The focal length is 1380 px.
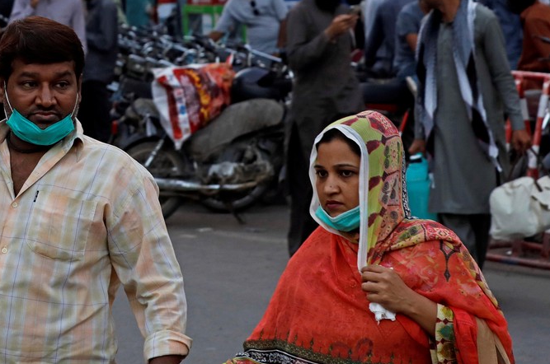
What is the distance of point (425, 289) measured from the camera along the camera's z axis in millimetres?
3177

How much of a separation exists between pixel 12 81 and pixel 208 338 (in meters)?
3.80

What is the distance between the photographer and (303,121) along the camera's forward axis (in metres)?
7.96

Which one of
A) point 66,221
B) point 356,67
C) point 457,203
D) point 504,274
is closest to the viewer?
point 66,221

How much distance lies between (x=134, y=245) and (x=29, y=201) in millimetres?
248

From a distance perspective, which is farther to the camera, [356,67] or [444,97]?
[356,67]

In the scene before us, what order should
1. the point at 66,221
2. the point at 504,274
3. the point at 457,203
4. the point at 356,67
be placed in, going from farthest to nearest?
the point at 356,67 > the point at 504,274 > the point at 457,203 > the point at 66,221

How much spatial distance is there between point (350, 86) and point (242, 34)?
18.7 feet

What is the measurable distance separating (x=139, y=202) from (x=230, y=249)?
609cm

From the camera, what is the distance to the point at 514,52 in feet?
36.2

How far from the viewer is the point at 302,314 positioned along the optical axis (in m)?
3.28

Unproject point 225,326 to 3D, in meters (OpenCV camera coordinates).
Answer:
(-0.25, 0.72, 6.93)

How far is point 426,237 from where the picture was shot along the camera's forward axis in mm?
3241

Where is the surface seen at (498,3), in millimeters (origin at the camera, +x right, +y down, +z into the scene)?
(1775, -1420, 11062)

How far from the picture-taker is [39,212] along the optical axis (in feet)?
9.67

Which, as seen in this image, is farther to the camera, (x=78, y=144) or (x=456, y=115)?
(x=456, y=115)

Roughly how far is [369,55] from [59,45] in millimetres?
7958

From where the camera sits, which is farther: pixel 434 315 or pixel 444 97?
pixel 444 97

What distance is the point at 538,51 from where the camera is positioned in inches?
363

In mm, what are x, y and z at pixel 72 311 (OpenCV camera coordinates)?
(-435, 280, 2975)

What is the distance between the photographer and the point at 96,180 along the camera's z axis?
2983 millimetres

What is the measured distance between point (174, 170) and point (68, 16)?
5.48 feet

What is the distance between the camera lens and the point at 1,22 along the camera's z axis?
1199cm
